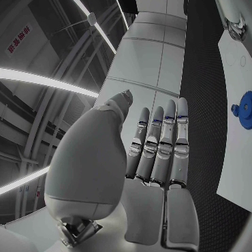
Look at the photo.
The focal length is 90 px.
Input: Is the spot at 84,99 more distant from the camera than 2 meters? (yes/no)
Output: Yes.
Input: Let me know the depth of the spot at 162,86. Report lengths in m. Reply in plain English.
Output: About 1.19 meters from the camera.
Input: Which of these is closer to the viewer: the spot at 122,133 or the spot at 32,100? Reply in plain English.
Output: The spot at 122,133 is closest.
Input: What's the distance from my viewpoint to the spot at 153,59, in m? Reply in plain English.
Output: Around 1.32 meters.
